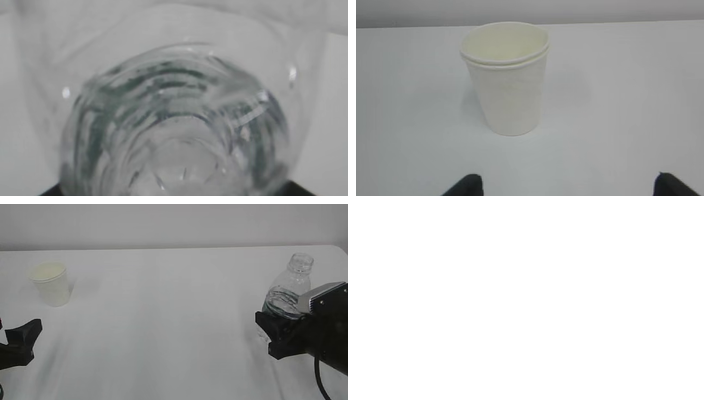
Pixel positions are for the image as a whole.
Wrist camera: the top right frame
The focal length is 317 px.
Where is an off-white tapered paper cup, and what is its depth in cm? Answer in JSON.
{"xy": [505, 76], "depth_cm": 24.7}
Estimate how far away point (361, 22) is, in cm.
48.5
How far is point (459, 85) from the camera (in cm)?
35.8
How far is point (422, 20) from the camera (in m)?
0.494
